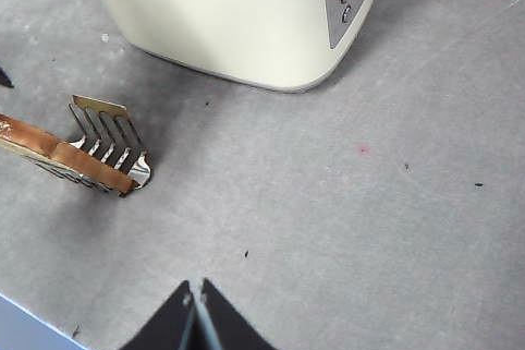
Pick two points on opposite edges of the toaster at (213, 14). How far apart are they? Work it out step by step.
Actual size ≈ 24.0 cm
Edge pixels: (110, 14), (366, 14)
Size in pixels = 366 − 110 = 256 px
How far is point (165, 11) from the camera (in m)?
0.426
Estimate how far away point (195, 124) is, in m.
0.482
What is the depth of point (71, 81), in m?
0.562
